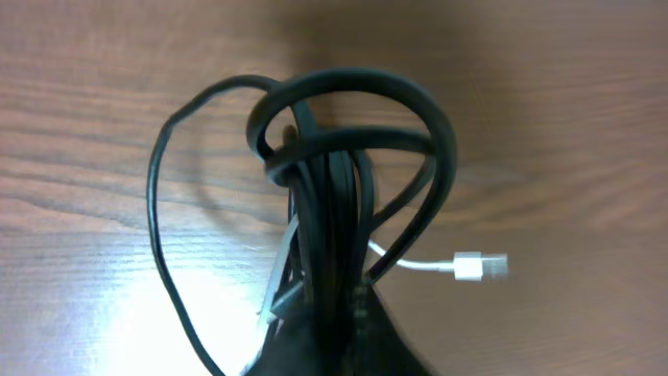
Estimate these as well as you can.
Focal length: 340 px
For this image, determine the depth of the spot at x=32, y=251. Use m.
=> Close to 0.210 m.
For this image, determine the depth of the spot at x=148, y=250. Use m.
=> Close to 0.225 m.
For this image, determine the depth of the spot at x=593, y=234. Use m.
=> Close to 0.306 m.
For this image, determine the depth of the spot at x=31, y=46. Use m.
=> Close to 0.198 m.
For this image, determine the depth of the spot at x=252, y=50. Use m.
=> Close to 0.224 m.
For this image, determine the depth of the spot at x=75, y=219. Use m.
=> Close to 0.213 m.
